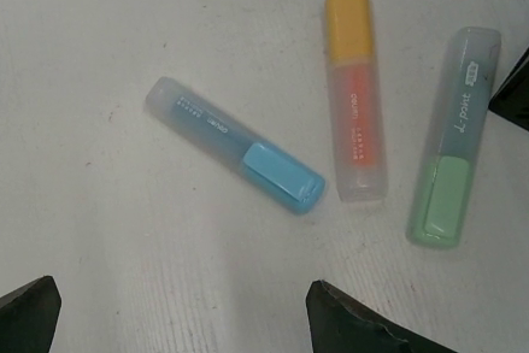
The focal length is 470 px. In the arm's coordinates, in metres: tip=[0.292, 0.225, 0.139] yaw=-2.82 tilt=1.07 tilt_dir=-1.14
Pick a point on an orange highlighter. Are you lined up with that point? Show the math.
Orange highlighter: at (353, 94)
Spot straight below the gripper: (233, 305)
Gap right in the picture ≈ 0.069 m
Gap up in the picture ≈ 0.111 m
Picture right, in the arm's axes = (cos(yaw), sin(yaw)) = (cos(-2.82), sin(-2.82)) = (-0.949, -0.316)
Picture up, in the arm's axes = (-sin(yaw), cos(yaw)) = (0.316, -0.949)
Move = gap right × picture right + gap up × picture up = 0.069 × (-0.949, -0.316) + 0.111 × (0.316, -0.949) = (-0.030, -0.127) m
New position = tip + move = (0.292, 0.225) + (-0.030, -0.127) = (0.262, 0.098) m
Distance to move = √((-0.030)² + (-0.127)²) = 0.130 m
Lined up (within 0.02 m)? 0.130 ≥ 0.02, so no
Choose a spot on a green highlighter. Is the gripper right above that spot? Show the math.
Green highlighter: at (452, 136)
Spot straight below the gripper: (233, 305)
Gap right in the picture ≈ 0.117 m
Gap up in the picture ≈ 0.084 m
Picture right, in the arm's axes = (cos(yaw), sin(yaw)) = (cos(-2.82), sin(-2.82)) = (-0.949, -0.316)
Picture up, in the arm's axes = (-sin(yaw), cos(yaw)) = (0.316, -0.949)
Move = gap right × picture right + gap up × picture up = 0.117 × (-0.949, -0.316) + 0.084 × (0.316, -0.949) = (-0.084, -0.117) m
New position = tip + move = (0.292, 0.225) + (-0.084, -0.117) = (0.208, 0.108) m
Distance to move = √((-0.084)² + (-0.117)²) = 0.144 m
Lined up (within 0.02 m)? 0.144 ≥ 0.02, so no
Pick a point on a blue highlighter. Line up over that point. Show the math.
Blue highlighter: at (231, 160)
Spot straight below the gripper: (233, 305)
Gap right in the picture ≈ 0.002 m
Gap up in the picture ≈ 0.082 m
Picture right, in the arm's axes = (cos(yaw), sin(yaw)) = (cos(-2.82), sin(-2.82)) = (-0.949, -0.316)
Picture up, in the arm's axes = (-sin(yaw), cos(yaw)) = (0.316, -0.949)
Move = gap right × picture right + gap up × picture up = 0.002 × (-0.949, -0.316) + 0.082 × (0.316, -0.949) = (0.024, -0.078) m
New position = tip + move = (0.292, 0.225) + (0.024, -0.078) = (0.316, 0.147) m
Distance to move = √(0.024² + (-0.078)²) = 0.082 m
Already lined up (within 0.02 m)? 0.082 ≥ 0.02, so no
